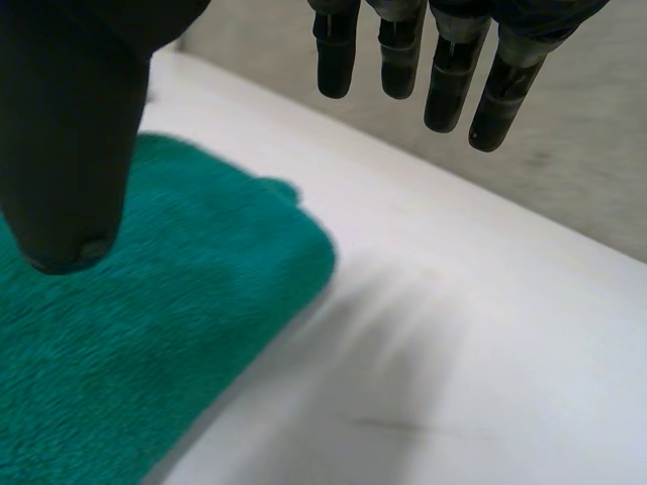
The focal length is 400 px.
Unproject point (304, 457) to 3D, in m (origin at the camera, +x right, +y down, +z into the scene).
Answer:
(-0.007, 0.094, 0.170)

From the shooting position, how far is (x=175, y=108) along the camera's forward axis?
20.31 inches

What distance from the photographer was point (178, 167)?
0.245m

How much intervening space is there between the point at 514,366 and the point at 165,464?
0.712 feet

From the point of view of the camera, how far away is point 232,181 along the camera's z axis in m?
0.251

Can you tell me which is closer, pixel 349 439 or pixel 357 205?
pixel 349 439

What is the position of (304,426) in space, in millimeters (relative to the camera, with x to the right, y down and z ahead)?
(-7, 86, 183)

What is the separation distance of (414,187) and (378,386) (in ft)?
1.144

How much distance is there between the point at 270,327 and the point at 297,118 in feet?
1.700

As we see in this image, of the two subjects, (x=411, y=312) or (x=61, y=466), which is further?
(x=411, y=312)

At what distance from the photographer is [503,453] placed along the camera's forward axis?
20.0 cm

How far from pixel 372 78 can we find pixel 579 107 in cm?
31.2

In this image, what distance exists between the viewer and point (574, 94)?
526mm

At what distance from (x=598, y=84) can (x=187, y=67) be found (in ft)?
2.257

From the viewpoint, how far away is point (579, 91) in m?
0.523

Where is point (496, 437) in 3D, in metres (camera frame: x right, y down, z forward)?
(0.093, 0.104, 0.208)

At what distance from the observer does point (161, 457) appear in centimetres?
15.3

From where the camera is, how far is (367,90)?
0.685 meters

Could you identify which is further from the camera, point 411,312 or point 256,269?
point 411,312

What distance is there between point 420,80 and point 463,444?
0.566 meters

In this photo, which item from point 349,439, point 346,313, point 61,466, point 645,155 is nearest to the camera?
point 61,466

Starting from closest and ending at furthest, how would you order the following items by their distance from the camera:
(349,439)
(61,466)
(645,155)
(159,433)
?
(61,466) → (159,433) → (349,439) → (645,155)

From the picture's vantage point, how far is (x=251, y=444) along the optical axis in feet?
0.553
